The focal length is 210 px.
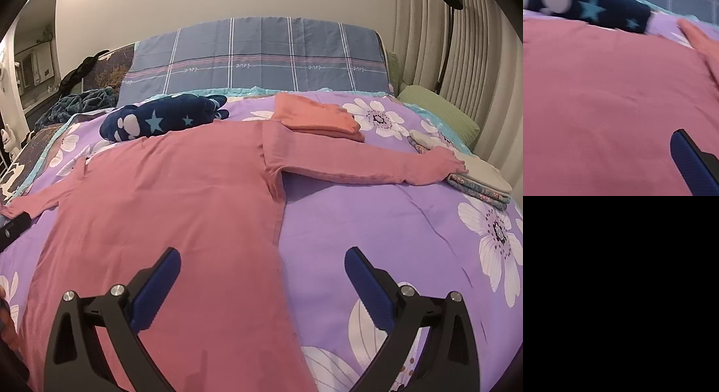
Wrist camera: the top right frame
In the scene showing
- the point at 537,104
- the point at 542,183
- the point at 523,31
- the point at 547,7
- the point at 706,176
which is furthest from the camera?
the point at 547,7

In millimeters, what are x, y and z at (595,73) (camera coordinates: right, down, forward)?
(-36, -34, 296)

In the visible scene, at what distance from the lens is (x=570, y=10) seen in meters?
0.421

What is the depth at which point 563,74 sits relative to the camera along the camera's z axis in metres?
0.268

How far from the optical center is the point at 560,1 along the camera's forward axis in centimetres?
40.8

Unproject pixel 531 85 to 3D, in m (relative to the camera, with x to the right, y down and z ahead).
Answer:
(-0.104, -0.014, 0.234)

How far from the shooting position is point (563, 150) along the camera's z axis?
194 millimetres

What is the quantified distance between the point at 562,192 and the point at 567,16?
375mm

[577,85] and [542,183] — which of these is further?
[577,85]

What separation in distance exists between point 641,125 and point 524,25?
24.8cm

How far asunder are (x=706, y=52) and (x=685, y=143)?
0.448 metres

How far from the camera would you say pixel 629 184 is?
0.197 m

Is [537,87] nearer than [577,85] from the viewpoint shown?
Yes

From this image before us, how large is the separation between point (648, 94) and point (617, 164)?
13.3cm

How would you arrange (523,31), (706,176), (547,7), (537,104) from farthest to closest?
1. (547,7)
2. (523,31)
3. (537,104)
4. (706,176)

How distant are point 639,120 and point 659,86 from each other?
9.2 cm

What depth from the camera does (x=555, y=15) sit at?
1.406ft

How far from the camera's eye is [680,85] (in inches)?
14.24

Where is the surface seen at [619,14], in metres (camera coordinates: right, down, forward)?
(0.001, -0.178, 0.437)

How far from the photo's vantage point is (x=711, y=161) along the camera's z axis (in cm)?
8.8

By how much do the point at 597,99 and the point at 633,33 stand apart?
22.5 centimetres

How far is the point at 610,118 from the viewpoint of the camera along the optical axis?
0.249 meters

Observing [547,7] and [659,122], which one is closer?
[659,122]
